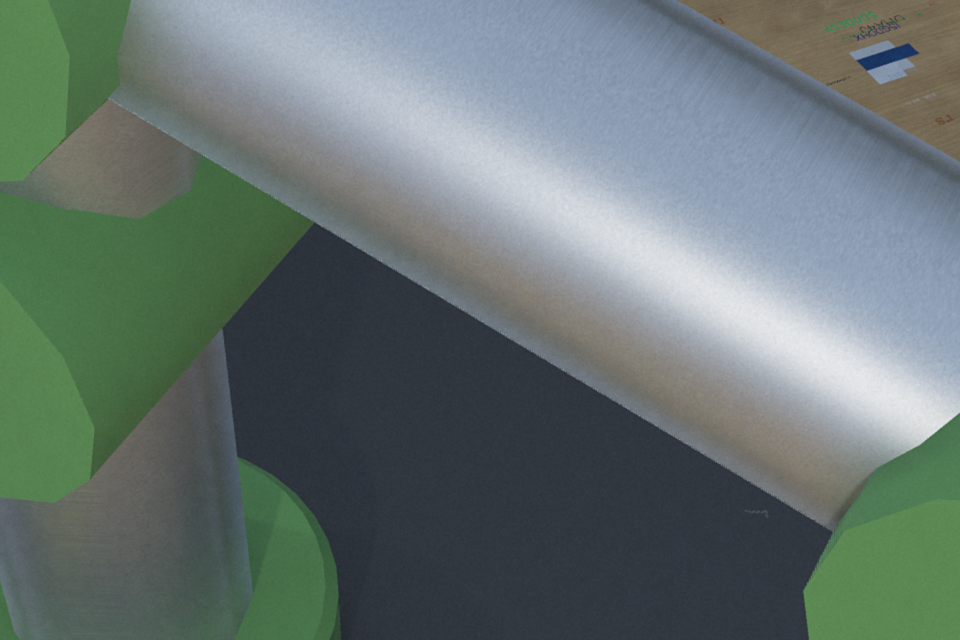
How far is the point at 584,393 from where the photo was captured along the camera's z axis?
70.8cm

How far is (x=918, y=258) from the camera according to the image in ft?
1.12

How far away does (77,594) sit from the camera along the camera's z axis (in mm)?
539

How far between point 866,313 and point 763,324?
1.8 cm

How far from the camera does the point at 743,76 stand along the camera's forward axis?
1.171 ft

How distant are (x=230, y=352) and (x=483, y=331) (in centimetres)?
9.6

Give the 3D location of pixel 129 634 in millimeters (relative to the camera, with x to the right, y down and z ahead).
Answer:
(-102, 91, 552)

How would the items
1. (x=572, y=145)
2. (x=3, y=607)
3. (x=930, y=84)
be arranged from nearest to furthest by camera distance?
1. (x=572, y=145)
2. (x=3, y=607)
3. (x=930, y=84)

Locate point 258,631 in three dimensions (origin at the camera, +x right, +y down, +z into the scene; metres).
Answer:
(-0.069, 0.097, 0.591)

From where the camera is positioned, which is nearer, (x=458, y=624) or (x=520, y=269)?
(x=520, y=269)

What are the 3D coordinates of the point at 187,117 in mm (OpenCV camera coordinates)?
(-57, -40, 373)

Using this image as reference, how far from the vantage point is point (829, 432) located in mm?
348

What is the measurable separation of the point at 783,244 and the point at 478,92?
0.06 metres

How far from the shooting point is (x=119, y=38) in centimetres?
36.5

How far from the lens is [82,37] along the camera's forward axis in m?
0.35

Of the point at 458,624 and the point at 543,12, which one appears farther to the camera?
the point at 458,624

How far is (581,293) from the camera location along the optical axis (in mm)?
354

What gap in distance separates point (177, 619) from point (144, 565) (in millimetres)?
31

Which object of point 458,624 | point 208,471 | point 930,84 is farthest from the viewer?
point 930,84

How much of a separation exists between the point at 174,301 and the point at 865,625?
0.606 feet

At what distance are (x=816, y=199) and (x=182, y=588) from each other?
26.9 centimetres

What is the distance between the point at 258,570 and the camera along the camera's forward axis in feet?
1.99
